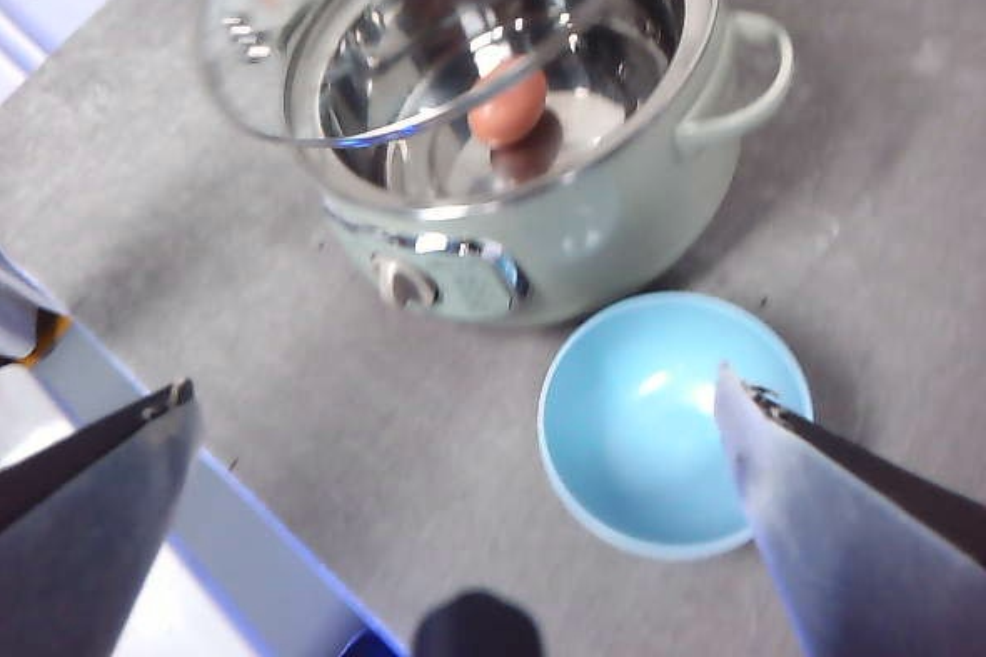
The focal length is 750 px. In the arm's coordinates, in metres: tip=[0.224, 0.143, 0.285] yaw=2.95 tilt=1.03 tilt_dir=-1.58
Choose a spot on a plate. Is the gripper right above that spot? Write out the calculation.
Plate: at (664, 421)
Going straight down, the gripper lands at: (631, 653)
Error right in the image ≈ 0.031 m
Error up in the image ≈ 0.102 m
Image right, in the arm's axes = (cos(yaw), sin(yaw)) = (cos(2.95), sin(2.95)) = (-0.982, 0.190)
Image up, in the arm's axes = (-sin(yaw), cos(yaw)) = (-0.190, -0.982)
Move = error right * image right + error up * image up = 0.031 * (-0.982, 0.190) + 0.102 * (-0.190, -0.982) = (-0.050, -0.094) m
Goal = tip + move = (0.224, 0.143) + (-0.050, -0.094) = (0.174, 0.049) m
Length of the move = sqrt((-0.050)^2 + (-0.094)^2) = 0.106 m
Lined up (within 0.02 m)? 0.106 >= 0.02, so no
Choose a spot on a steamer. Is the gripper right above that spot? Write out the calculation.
Steamer: at (586, 234)
Going straight down, the gripper lands at: (631, 653)
Error right in the image ≈ 0.011 m (as if seen from straight overhead; perspective puts the point's pixel left of the landing spot)
Error up in the image ≈ 0.156 m
Image right, in the arm's axes = (cos(yaw), sin(yaw)) = (cos(2.95), sin(2.95)) = (-0.982, 0.190)
Image up, in the arm's axes = (-sin(yaw), cos(yaw)) = (-0.190, -0.982)
Move = error right * image right + error up * image up = 0.011 * (-0.982, 0.190) + 0.156 * (-0.190, -0.982) = (-0.040, -0.151) m
Goal = tip + move = (0.224, 0.143) + (-0.040, -0.151) = (0.184, -0.008) m
Length of the move = sqrt((-0.040)^2 + (-0.151)^2) = 0.156 m
Lined up (within 0.02 m)? 0.156 >= 0.02, so no
